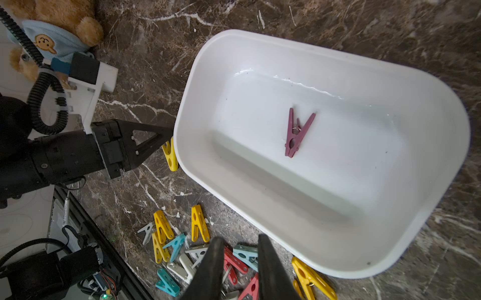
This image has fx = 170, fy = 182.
[request] Held up as a printed transparency and seen from its reverse side, which side of the bright teal clothespin at 176,243 would the yellow clothespin at 308,276 be on, right or left?
[reply] left
[request] A robot reported the orange-yellow clothespin at 167,147 as the less distant object compared with the yellow clothespin at 308,276. Was that report accurate?
[reply] no
[request] Starting at the camera, which would the arm touch after the shorter straight move, the orange-yellow clothespin at 167,147 or the yellow clothespin at 308,276?
[reply] the yellow clothespin
[request] After a horizontal flip of the image, would the orange-yellow clothespin at 167,147 sit on the left side of the yellow clothespin at 308,276?
[reply] no
